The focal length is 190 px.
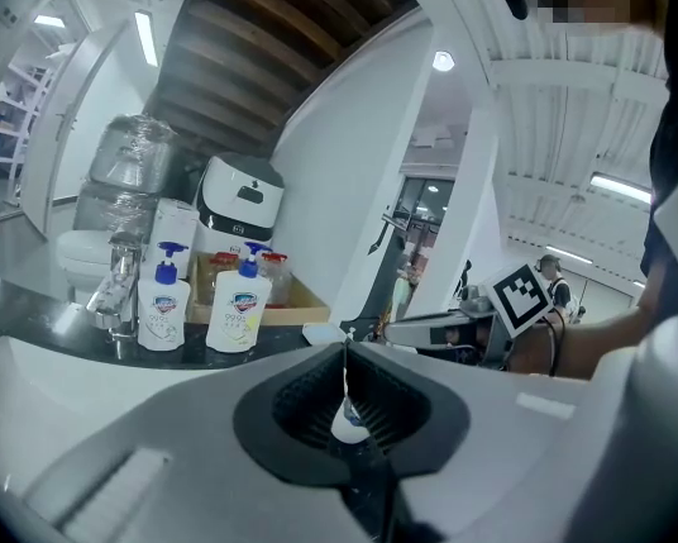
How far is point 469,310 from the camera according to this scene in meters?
0.200

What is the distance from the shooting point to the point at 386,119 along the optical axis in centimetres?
80.7

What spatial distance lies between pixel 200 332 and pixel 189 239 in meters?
0.667

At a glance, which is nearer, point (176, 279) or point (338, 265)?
point (176, 279)

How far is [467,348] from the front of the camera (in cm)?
18.9

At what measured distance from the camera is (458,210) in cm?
129.0

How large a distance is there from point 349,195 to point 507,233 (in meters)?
4.938

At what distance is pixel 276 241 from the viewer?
4.791ft

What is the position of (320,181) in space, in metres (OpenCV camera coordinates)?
(-0.122, -0.576, 1.143)

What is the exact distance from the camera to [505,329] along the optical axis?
0.154m

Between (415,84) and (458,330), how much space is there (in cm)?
119.2

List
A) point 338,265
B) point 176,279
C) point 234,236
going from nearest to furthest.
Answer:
point 176,279 → point 338,265 → point 234,236

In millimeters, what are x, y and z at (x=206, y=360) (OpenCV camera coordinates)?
(-222, 153, 278)

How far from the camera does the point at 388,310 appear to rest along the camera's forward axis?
66.23 inches

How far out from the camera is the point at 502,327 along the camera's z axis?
15.7 centimetres

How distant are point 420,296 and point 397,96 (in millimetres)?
1383

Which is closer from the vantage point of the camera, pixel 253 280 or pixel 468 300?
pixel 468 300

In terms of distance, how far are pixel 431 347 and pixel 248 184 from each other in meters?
1.246

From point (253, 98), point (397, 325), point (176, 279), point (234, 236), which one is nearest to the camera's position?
point (397, 325)

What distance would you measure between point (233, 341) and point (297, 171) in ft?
4.728

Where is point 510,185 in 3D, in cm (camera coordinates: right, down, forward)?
(276.9, -133.3, 223.6)

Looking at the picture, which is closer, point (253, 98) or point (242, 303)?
point (242, 303)

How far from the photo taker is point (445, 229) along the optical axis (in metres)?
1.354
